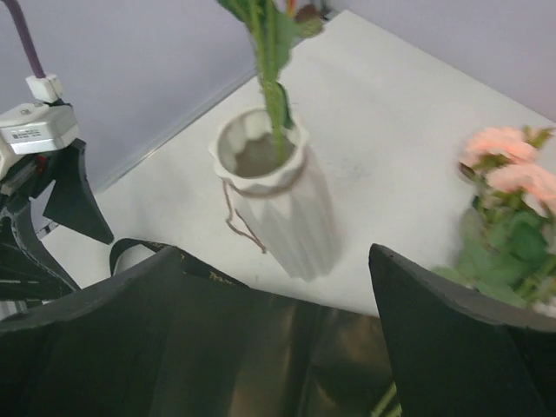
<question>Which is at less depth: the surface at (538,273) or the surface at (460,22)?</question>
<answer>Looks like the surface at (538,273).</answer>
<question>Which is at less depth: the surface at (438,218) or the surface at (254,160)?</question>
<answer>Looks like the surface at (254,160).</answer>
<question>Which is at less depth: the surface at (464,394) or the surface at (195,177)?</question>
<answer>Looks like the surface at (464,394).</answer>
<question>Depth to the surface at (222,230), please. In inches, please.</question>
<answer>Approximately 18.8 inches.</answer>
